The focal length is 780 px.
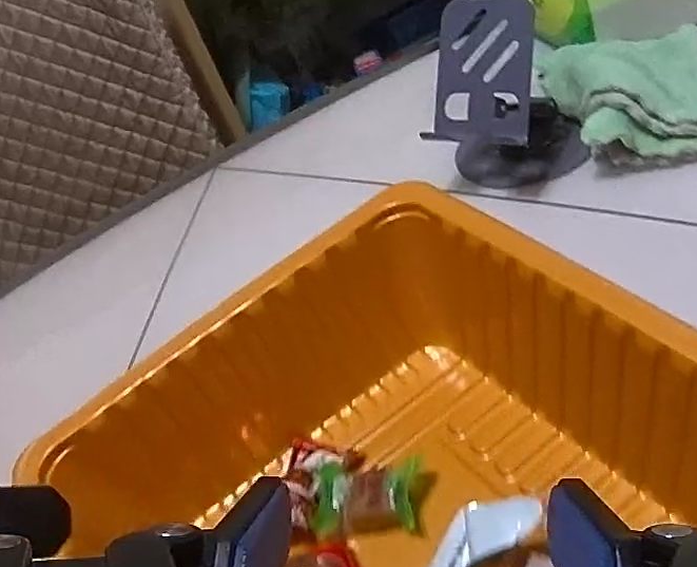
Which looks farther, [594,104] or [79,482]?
[594,104]

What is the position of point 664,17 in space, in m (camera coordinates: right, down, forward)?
(0.207, -0.179, 0.474)

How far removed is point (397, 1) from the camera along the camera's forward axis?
1.363m

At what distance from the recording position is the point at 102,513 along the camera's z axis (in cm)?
30.9

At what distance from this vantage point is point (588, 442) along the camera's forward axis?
0.285m

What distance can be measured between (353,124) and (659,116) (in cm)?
23.5

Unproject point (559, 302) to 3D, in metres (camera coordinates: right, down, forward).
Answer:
(0.074, 0.007, 0.270)

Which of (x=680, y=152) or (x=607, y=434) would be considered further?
(x=680, y=152)

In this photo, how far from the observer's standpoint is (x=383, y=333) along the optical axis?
1.154 ft

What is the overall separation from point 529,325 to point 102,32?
93.6 cm

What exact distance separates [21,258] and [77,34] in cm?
34.6

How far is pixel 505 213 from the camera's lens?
42.1 centimetres

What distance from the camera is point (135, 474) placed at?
317mm

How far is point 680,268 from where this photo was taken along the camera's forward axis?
0.342 metres

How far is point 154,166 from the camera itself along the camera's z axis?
3.765 ft

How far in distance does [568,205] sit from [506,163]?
5.8 centimetres

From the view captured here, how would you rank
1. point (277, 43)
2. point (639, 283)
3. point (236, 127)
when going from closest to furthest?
point (639, 283) < point (236, 127) < point (277, 43)

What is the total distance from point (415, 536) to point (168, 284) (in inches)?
10.49

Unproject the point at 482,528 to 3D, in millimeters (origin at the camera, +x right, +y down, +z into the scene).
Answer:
(42, 79, 244)

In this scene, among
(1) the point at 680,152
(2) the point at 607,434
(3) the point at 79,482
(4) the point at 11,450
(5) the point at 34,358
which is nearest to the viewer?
(2) the point at 607,434

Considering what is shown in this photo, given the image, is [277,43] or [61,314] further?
[277,43]

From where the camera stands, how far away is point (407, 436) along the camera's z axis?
32.6 centimetres

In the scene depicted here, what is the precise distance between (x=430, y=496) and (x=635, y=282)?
139 mm
